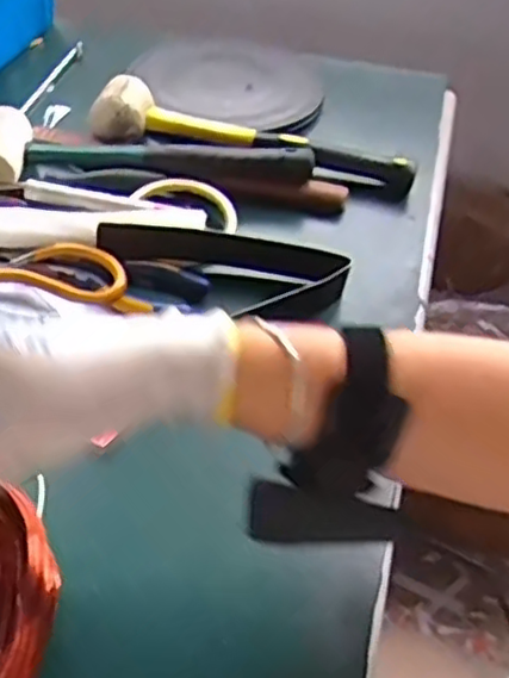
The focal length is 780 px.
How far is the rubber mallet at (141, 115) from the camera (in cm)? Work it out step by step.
Edges: (93, 103), (415, 168)
Actual size ≈ 28.3 cm
Size in pixels = √((415 − 93)² + (168 − 103)²) = 328 px
Depth = focal length × actual size / size in pixels = 780 × 28.3 / 328 = 67.3 cm
